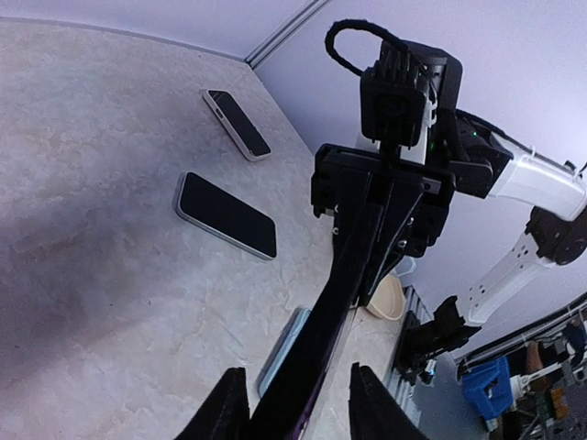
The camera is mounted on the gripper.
The phone @ (x=204, y=205) lies to the gripper's left.
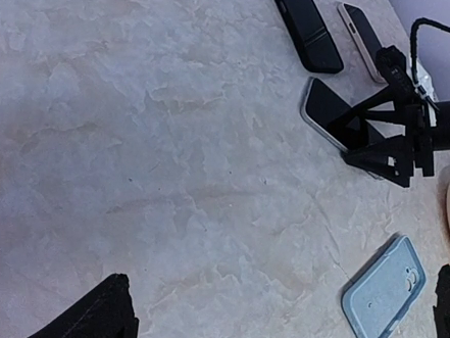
The black phone @ (x=322, y=105) lies to the gripper's right.
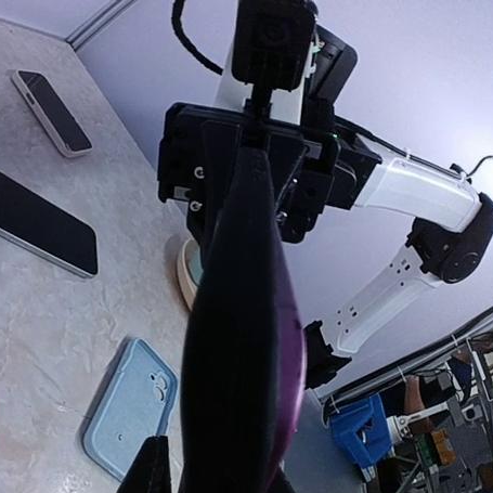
The phone @ (x=7, y=208) lies to the gripper's left.
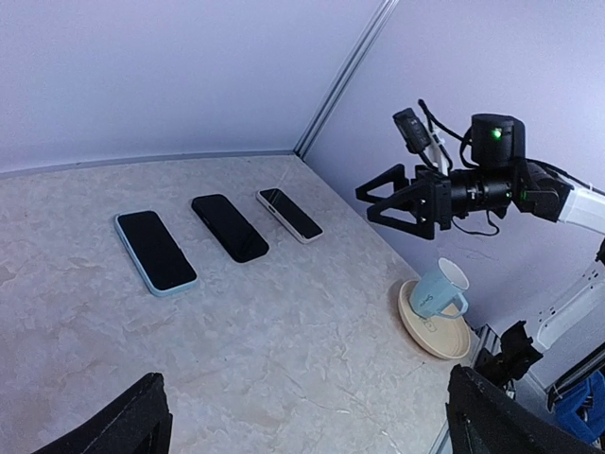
The light blue phone case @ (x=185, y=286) lies to the gripper's left.
